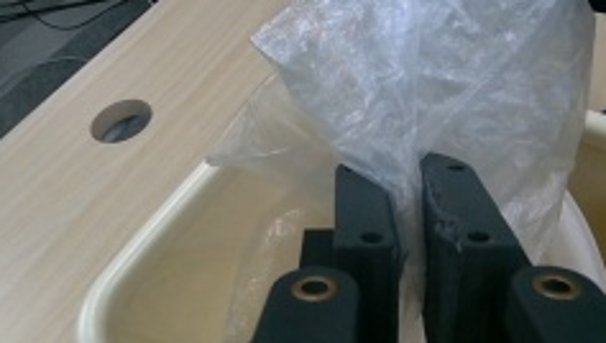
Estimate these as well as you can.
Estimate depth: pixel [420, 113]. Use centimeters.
Around 11.1 centimeters.

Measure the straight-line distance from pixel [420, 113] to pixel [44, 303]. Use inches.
Around 12.6 inches.

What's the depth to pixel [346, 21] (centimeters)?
Around 12.3 centimeters.

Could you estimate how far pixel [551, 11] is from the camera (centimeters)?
Around 11.9 centimeters.

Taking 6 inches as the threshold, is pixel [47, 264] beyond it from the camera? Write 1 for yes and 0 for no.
1

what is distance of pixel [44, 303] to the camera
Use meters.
Around 0.359 meters.

